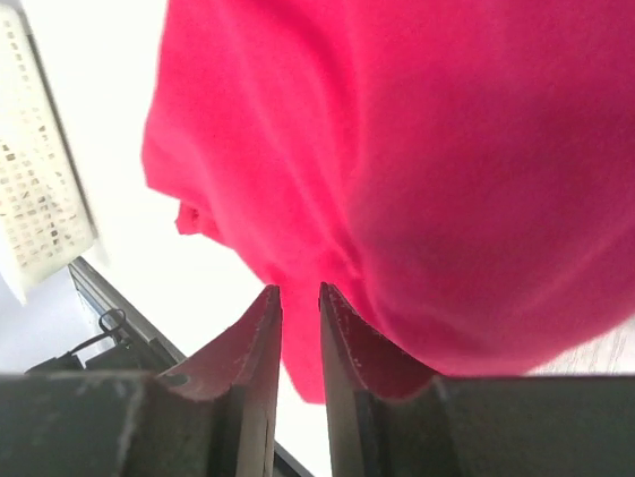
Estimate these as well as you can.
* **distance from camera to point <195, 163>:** 19 centimetres.
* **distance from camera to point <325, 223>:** 16 centimetres.
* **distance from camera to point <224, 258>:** 30 centimetres.
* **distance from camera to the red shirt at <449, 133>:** 11 centimetres.
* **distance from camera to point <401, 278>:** 14 centimetres.
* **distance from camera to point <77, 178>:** 52 centimetres.
